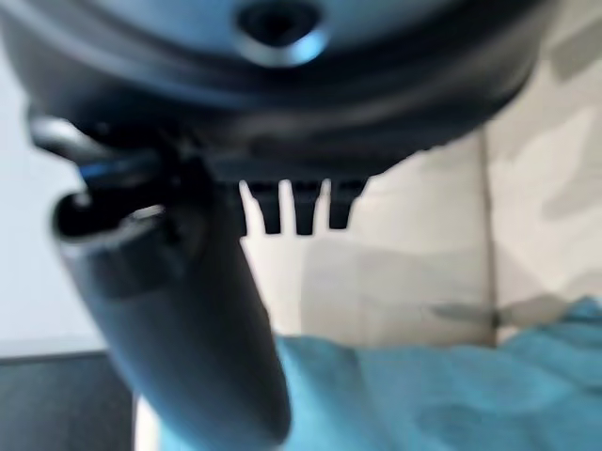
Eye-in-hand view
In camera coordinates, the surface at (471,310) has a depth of 13.7 inches.
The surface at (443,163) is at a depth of 14.5 inches.
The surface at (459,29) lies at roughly 1.7 inches from the camera.
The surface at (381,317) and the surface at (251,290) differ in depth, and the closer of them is the surface at (251,290).
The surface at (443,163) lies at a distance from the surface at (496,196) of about 3.1 inches.
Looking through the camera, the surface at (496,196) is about 14.2 inches away.
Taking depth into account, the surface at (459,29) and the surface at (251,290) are 2.8 inches apart.
